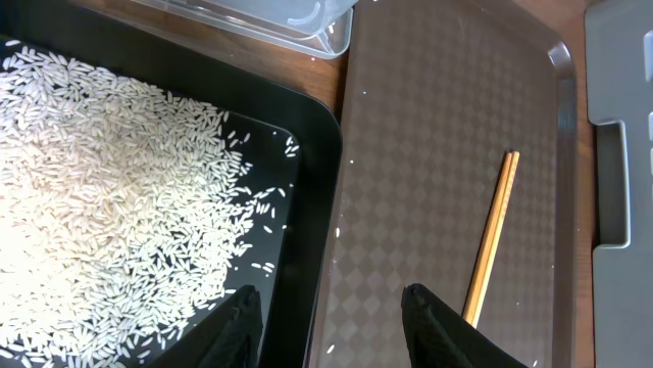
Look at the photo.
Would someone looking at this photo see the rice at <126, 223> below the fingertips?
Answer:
no
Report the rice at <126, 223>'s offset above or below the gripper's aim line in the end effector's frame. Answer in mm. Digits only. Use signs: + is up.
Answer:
-24
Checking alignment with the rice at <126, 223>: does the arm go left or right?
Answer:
left
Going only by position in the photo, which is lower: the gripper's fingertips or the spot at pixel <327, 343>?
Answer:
the spot at pixel <327, 343>
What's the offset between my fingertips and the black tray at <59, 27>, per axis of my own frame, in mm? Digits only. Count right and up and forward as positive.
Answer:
-126, +71, +100
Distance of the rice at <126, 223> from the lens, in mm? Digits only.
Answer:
177
